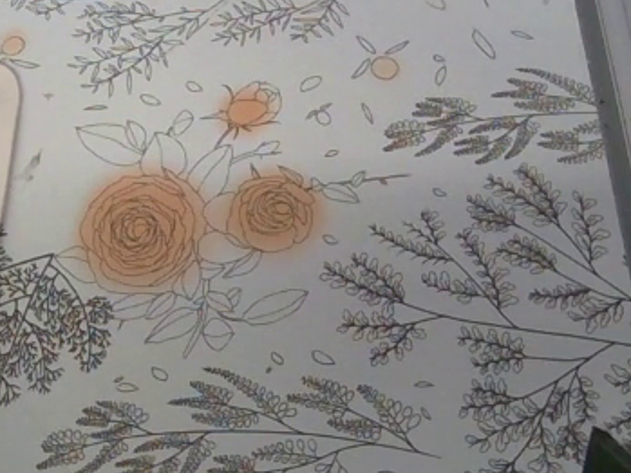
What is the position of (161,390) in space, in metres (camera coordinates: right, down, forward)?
(-0.045, 0.045, 0.222)

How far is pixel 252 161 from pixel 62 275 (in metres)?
0.070

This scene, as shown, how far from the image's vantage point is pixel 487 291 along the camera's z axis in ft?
0.777

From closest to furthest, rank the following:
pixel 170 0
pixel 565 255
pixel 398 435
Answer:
pixel 398 435 < pixel 565 255 < pixel 170 0

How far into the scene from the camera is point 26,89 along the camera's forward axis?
0.852 feet

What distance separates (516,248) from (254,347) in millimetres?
85

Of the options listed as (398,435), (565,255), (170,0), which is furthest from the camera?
(170,0)

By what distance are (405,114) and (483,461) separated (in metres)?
0.110

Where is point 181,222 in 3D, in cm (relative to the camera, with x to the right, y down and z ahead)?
(-4.3, -0.4, 24.2)

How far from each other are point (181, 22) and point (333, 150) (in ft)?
0.244

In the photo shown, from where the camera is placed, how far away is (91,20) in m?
0.272

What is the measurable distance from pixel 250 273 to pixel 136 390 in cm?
4.9

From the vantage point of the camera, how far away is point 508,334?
23.2cm

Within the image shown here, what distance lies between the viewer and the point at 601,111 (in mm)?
262

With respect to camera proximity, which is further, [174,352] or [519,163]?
[519,163]

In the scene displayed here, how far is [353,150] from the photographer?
254mm

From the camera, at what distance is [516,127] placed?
10.19 inches

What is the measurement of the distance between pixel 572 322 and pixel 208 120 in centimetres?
12.8

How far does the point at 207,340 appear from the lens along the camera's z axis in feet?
0.749

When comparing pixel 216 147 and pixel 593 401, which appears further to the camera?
pixel 216 147

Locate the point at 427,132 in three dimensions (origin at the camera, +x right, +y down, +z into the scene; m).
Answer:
(0.035, -0.034, 0.257)

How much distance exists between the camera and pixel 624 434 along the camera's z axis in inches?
8.77

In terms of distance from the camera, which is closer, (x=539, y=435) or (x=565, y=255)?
(x=539, y=435)
